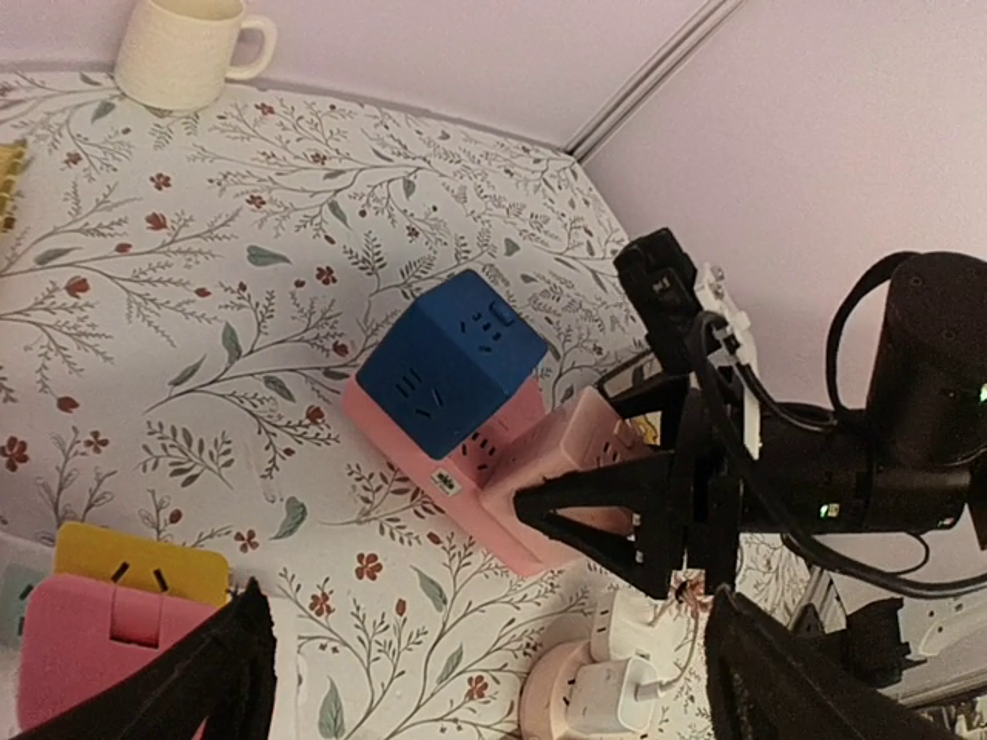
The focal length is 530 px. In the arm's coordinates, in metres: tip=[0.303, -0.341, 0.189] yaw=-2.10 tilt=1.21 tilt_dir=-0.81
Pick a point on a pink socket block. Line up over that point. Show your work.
Pink socket block: pixel (583, 435)
Where the gripper would land: (265, 662)
Gap right in the image ≈ 0.092 m
Gap up in the image ≈ 0.102 m
Image right, in the arm's axes = (cos(yaw), sin(yaw)) = (cos(-2.10), sin(-2.10)) = (-0.505, -0.863)
Image up, in the arm's axes = (-sin(yaw), cos(yaw)) = (0.863, -0.505)
Move = gap right × image right + gap up × image up = 0.092 × (-0.505, -0.863) + 0.102 × (0.863, -0.505) = (0.042, -0.131) m
Goal = tip + move = (0.303, -0.341) + (0.042, -0.131) = (0.345, -0.472) m
Distance to move = √(0.042² + (-0.131)²) = 0.138 m
Lined up before moving (within 0.02 m)? 0.138 ≥ 0.02, so no
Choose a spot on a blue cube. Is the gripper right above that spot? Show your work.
Blue cube: pixel (460, 350)
Where the gripper would land: (265, 662)
Gap right in the image ≈ 0.029 m
Gap up in the image ≈ 0.126 m
Image right, in the arm's axes = (cos(yaw), sin(yaw)) = (cos(-2.10), sin(-2.10)) = (-0.505, -0.863)
Image up, in the arm's axes = (-sin(yaw), cos(yaw)) = (0.863, -0.505)
Move = gap right × image right + gap up × image up = 0.029 × (-0.505, -0.863) + 0.126 × (0.863, -0.505) = (0.094, -0.089) m
Goal = tip + move = (0.303, -0.341) + (0.094, -0.089) = (0.397, -0.430) m
Distance to move = √(0.094² + (-0.089)²) = 0.129 m
Lined up (within 0.02 m)? 0.129 ≥ 0.02, so no
